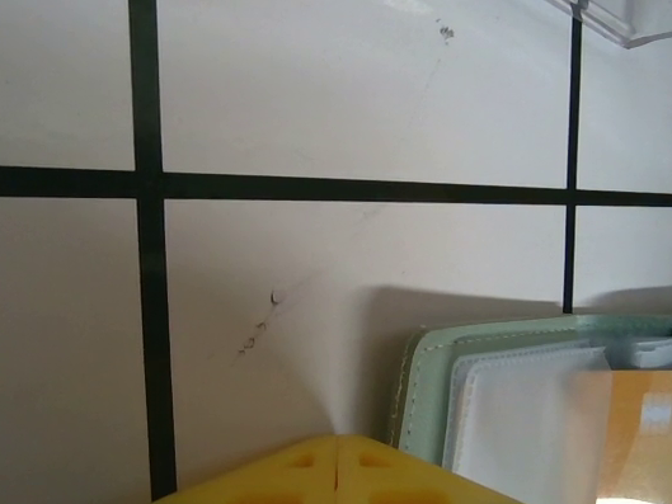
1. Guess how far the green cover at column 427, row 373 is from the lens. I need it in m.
0.098
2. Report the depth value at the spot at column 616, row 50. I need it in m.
0.132
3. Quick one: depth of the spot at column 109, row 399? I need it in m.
0.072
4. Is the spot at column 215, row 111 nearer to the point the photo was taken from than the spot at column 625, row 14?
Yes.
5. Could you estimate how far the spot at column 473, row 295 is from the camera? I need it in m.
0.109
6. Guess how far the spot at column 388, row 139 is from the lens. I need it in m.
0.096
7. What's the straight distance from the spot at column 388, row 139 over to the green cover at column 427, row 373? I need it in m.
0.046
